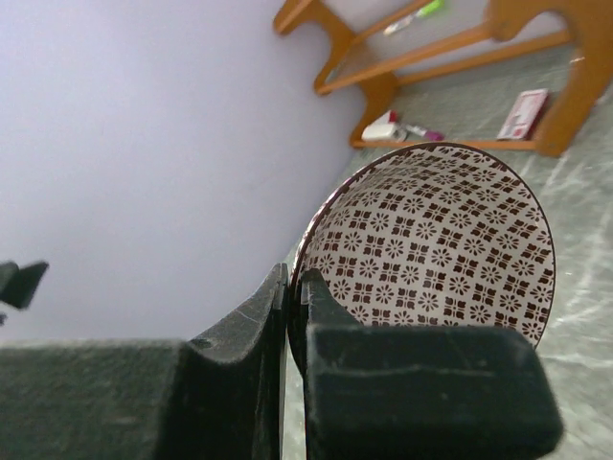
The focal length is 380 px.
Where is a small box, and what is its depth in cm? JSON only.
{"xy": [518, 128], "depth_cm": 45.7}
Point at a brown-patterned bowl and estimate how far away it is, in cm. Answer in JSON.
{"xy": [435, 235], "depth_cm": 18.9}
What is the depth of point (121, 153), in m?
0.741
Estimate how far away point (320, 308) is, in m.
0.097
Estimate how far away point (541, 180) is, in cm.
41.6
